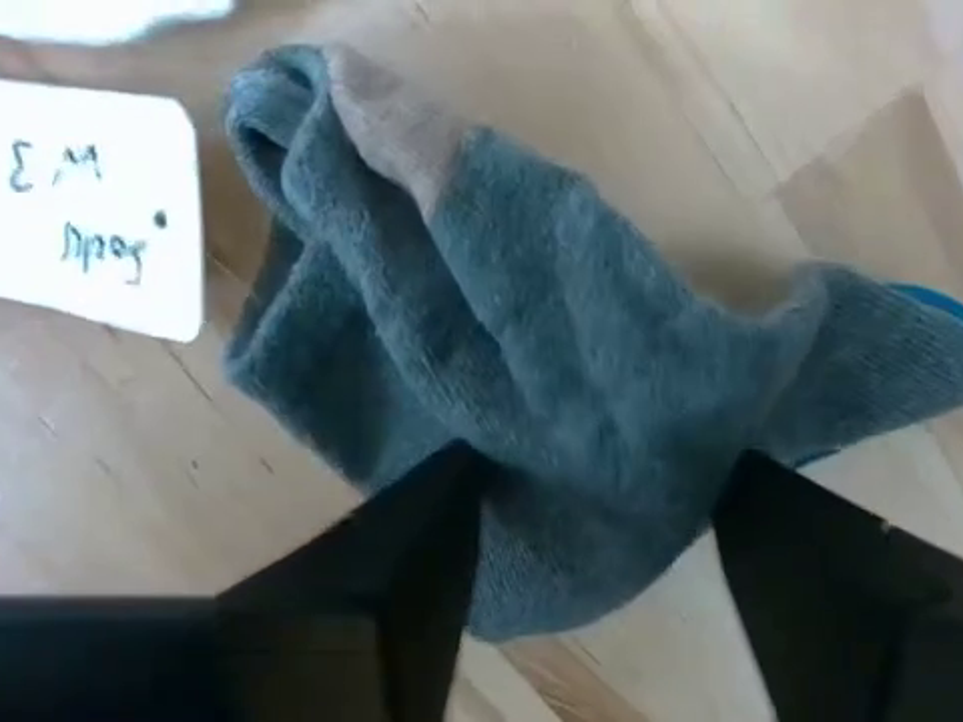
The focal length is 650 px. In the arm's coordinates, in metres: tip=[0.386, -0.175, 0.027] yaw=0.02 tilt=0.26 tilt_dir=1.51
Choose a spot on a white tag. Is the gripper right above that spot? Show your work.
White tag: at (79, 205)
Going straight down, the gripper lands at: (599, 479)
Offset right in the picture ≈ -0.086 m
Offset up in the picture ≈ 0.047 m
Picture right, in the arm's axes = (cos(yaw), sin(yaw)) = (cos(0.02), sin(0.02)) = (1.000, 0.020)
Picture up, in the arm's axes = (-sin(yaw), cos(yaw)) = (-0.020, 1.000)
Move = offset right × picture right + offset up × picture up = -0.086 × (1.000, 0.020) + 0.047 × (-0.020, 1.000) = (-0.087, 0.045) m
Goal = tip + move = (0.386, -0.175) + (-0.087, 0.045) = (0.299, -0.130) m
Length of the move = √((-0.087)² + 0.045²) = 0.098 m
Lined up (within 0.02 m)? 0.098 ≥ 0.02, so no
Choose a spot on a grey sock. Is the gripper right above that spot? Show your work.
Grey sock: at (556, 382)
Going straight down, the gripper lands at: (599, 479)
Offset right in the picture ≈ -0.008 m
Offset up in the picture ≈ 0.018 m
Picture right, in the arm's axes = (cos(yaw), sin(yaw)) = (cos(0.02), sin(0.02)) = (1.000, 0.020)
Picture up, in the arm's axes = (-sin(yaw), cos(yaw)) = (-0.020, 1.000)
Move = offset right × picture right + offset up × picture up = -0.008 × (1.000, 0.020) + 0.018 × (-0.020, 1.000) = (-0.008, 0.018) m
Goal = tip + move = (0.386, -0.175) + (-0.008, 0.018) = (0.378, -0.157) m
Length of the move = √((-0.008)² + 0.018²) = 0.01970 m
Lined up (within 0.02 m)? 0.01970 < 0.02, so yes
